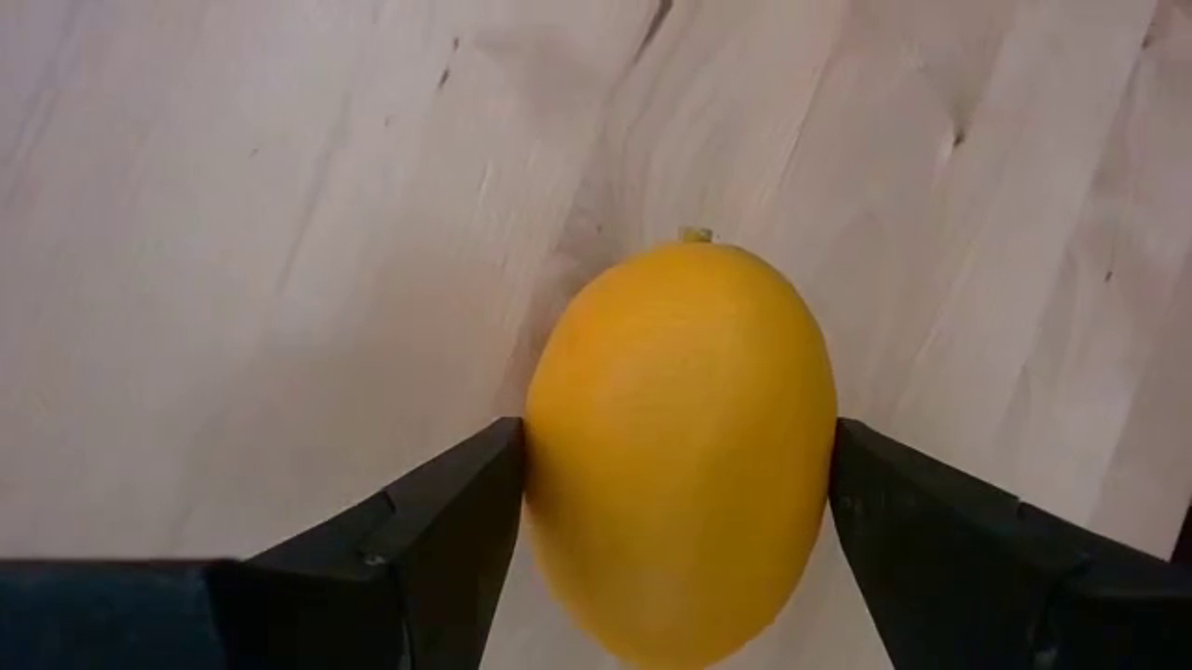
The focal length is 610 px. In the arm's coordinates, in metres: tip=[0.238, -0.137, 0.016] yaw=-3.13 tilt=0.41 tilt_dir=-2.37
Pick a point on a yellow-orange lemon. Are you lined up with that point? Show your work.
Yellow-orange lemon: pixel (680, 447)
Where the gripper would land: (657, 446)
Offset right in the picture ≈ -0.004 m
Offset up in the picture ≈ 0.004 m
Picture right, in the arm's axes = (cos(yaw), sin(yaw)) = (cos(-3.13), sin(-3.13)) = (-1.000, -0.012)
Picture up, in the arm's axes = (-sin(yaw), cos(yaw)) = (0.012, -1.000)
Move = offset right · picture right + offset up · picture up = -0.004 · (-1.000, -0.012) + 0.004 · (0.012, -1.000) = (0.004, -0.004) m
New position = tip + move = (0.238, -0.137) + (0.004, -0.004) = (0.242, -0.141) m
Length of the move = √(0.004² + (-0.004)²) = 0.006 m
Lined up (within 0.02 m)? 0.006 < 0.02, so yes
